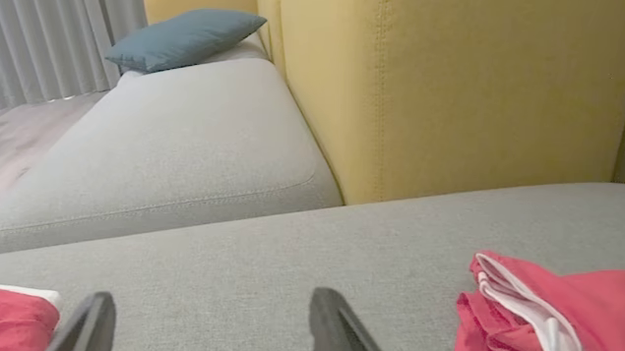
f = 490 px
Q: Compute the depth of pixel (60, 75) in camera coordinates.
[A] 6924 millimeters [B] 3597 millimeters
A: B
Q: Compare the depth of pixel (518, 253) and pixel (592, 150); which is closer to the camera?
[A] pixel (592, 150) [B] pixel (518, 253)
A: B
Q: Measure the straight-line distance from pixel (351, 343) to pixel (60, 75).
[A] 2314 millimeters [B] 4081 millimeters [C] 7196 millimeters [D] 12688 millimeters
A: B
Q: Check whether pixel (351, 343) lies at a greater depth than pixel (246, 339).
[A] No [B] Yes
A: A
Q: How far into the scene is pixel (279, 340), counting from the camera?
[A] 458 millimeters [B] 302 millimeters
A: B
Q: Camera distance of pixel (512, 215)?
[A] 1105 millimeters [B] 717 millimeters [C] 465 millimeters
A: C
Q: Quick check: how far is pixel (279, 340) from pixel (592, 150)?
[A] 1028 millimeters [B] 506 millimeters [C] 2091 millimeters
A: B
